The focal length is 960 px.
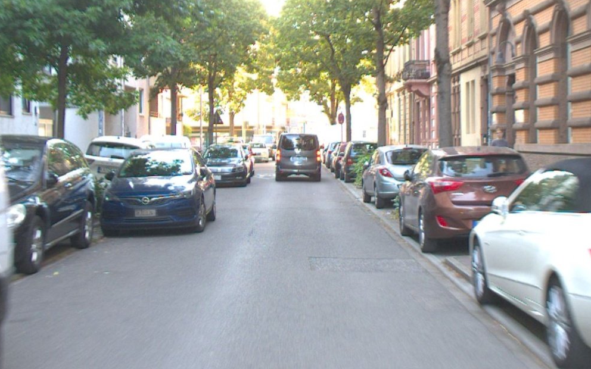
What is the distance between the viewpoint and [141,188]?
1668 centimetres

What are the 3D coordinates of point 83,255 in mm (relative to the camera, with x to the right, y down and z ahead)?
(-3052, 964, 13970)

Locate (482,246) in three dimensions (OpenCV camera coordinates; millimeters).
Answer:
(1843, 583, 9449)

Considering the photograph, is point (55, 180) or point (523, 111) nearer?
point (55, 180)

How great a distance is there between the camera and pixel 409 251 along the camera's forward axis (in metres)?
14.0

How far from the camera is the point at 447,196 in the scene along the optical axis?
13309 millimetres

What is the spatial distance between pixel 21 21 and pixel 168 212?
3.98 meters

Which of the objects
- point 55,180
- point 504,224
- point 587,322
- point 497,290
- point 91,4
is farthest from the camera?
point 91,4

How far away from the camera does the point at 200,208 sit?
56.0ft

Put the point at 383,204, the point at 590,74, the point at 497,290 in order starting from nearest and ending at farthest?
1. the point at 497,290
2. the point at 590,74
3. the point at 383,204

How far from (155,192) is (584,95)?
10716mm

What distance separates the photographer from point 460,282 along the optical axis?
10.9 meters

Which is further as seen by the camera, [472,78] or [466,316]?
[472,78]

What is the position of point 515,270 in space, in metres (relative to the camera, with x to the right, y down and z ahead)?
(1.85, 0.69, 8.11)

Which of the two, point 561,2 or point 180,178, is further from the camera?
point 561,2

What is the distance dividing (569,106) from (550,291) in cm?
1844

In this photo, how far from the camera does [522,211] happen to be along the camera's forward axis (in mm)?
8038

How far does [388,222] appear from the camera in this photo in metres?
19.1

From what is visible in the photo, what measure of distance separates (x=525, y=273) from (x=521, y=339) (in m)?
0.50

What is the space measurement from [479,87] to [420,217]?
2159 cm

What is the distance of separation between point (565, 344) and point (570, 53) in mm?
19061

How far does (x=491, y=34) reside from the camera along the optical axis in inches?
1268

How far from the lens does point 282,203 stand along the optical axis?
2543 centimetres
